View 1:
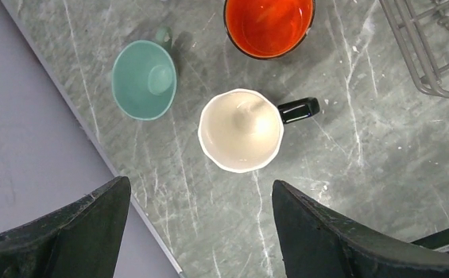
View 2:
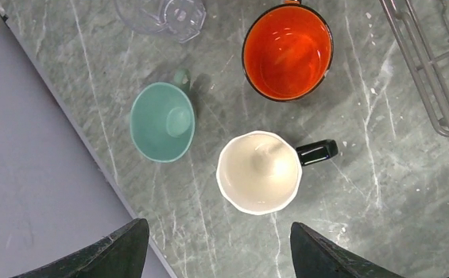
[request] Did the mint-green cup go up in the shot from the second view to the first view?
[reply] yes
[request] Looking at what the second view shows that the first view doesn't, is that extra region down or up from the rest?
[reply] up
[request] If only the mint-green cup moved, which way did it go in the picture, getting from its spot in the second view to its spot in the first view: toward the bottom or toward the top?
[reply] toward the top
